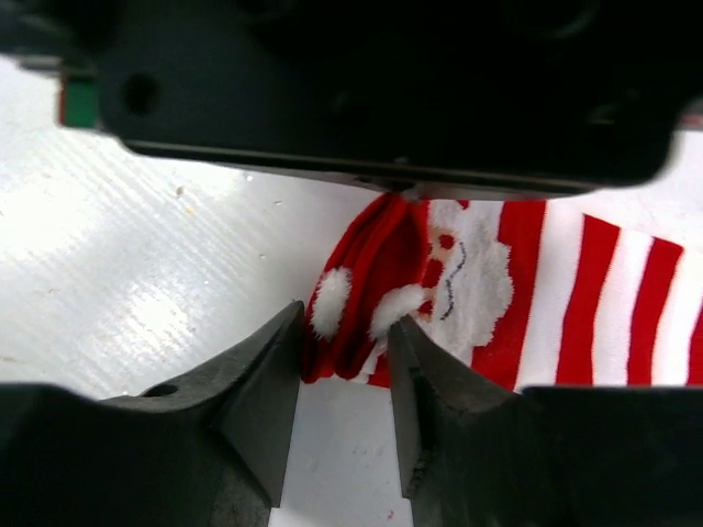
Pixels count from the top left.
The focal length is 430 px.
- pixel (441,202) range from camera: 15.7 cm
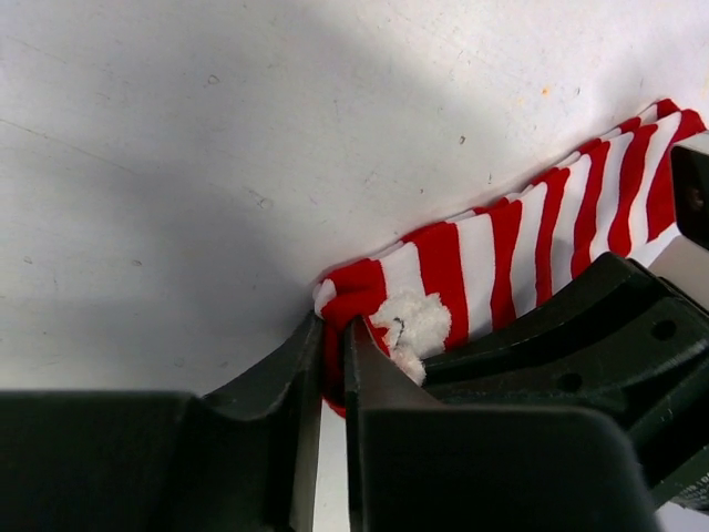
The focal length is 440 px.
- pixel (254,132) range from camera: 11.0 cm
